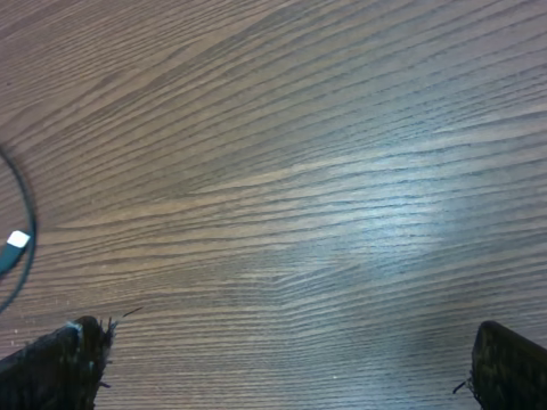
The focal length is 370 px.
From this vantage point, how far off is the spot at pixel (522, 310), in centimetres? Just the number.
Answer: 20.1
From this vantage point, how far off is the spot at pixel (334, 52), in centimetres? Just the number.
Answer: 25.6
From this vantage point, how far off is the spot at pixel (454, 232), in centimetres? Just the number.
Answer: 21.7
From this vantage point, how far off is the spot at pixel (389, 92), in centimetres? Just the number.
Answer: 23.9
